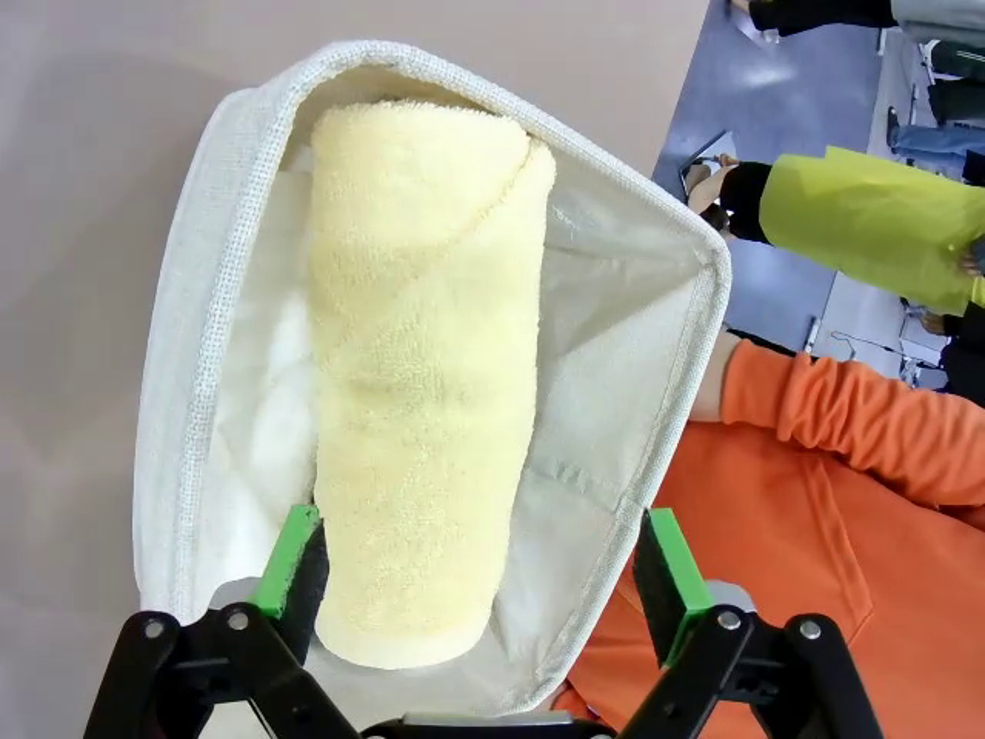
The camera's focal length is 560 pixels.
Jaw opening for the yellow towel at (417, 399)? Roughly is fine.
8 centimetres
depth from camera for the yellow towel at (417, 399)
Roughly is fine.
17 centimetres
